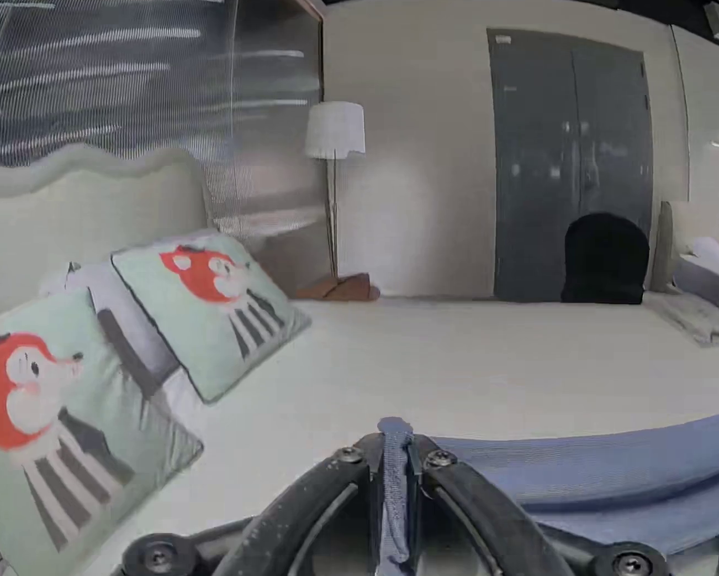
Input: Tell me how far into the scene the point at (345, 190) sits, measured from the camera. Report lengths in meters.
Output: 2.56
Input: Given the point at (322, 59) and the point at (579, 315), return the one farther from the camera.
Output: point at (322, 59)
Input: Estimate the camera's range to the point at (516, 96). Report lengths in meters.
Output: 1.96
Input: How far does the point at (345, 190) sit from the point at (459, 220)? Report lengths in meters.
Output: 0.96
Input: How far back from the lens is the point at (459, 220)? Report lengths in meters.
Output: 2.37
